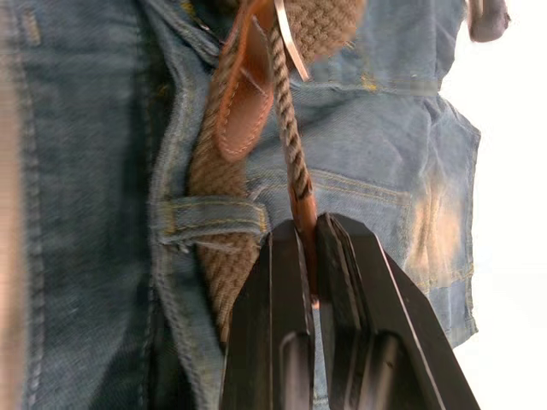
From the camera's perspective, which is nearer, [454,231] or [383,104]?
[383,104]

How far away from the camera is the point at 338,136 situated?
0.223 metres

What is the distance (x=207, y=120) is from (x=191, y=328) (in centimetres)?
7.4

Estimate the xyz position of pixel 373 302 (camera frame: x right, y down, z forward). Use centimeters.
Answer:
(1.8, 1.9, 6.2)

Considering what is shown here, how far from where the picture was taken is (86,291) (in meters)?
0.109

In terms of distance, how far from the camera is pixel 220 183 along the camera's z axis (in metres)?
0.127

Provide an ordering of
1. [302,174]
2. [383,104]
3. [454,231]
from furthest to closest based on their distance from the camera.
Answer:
[454,231], [383,104], [302,174]

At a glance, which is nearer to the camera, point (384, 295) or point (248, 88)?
point (384, 295)

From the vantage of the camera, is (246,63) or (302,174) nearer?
(302,174)

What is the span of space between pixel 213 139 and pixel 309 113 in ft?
0.307

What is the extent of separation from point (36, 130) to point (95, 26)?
0.129 feet

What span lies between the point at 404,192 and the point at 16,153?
0.910 ft

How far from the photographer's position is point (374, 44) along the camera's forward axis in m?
0.253

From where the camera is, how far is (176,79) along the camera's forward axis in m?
0.124

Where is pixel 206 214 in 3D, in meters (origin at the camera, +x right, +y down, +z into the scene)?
(-0.024, 0.005, 0.120)

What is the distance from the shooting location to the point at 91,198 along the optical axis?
110 millimetres

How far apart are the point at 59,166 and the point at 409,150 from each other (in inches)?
10.46

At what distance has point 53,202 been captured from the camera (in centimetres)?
10.5

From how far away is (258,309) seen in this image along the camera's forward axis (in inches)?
2.48

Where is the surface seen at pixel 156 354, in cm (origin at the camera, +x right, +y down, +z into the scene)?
(-4.2, 5.5, 12.0)

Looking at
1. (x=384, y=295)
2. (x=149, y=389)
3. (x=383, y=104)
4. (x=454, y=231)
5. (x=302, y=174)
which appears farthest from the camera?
(x=454, y=231)

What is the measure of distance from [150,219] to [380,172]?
0.195 m

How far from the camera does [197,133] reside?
0.127 m
